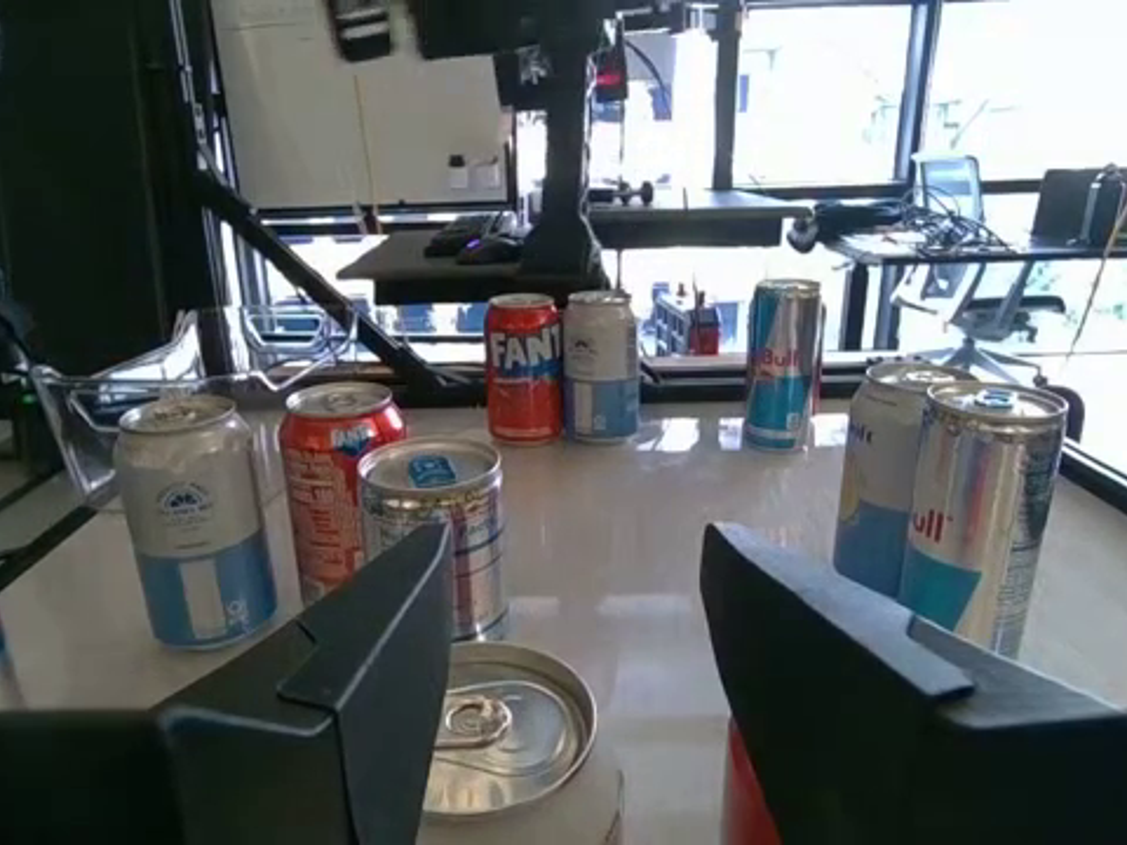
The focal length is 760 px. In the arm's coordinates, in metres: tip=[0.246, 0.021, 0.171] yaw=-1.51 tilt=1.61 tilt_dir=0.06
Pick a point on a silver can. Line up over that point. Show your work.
Silver can: pixel (433, 477)
Where the gripper would land: below the picture
Gap right in the picture ~ -0.041 m
Gap up in the picture ~ 0.151 m
Picture right, in the arm's axes = (cos(yaw), sin(yaw)) = (cos(-1.51), sin(-1.51)) = (0.061, -0.998)
Picture up, in the arm's axes = (-sin(yaw), cos(yaw)) = (0.998, 0.061)
Move = gap right * picture right + gap up * picture up = -0.041 * (0.061, -0.998) + 0.151 * (0.998, 0.061) = (0.148, 0.050) m
New position = tip + move = (0.246, 0.021) + (0.148, 0.050) = (0.394, 0.071) m
Length of the move = sqrt(0.148**2 + 0.050**2) = 0.156 m
Lined up to begin with (within 0.02 m)? 0.156 >= 0.02, so no
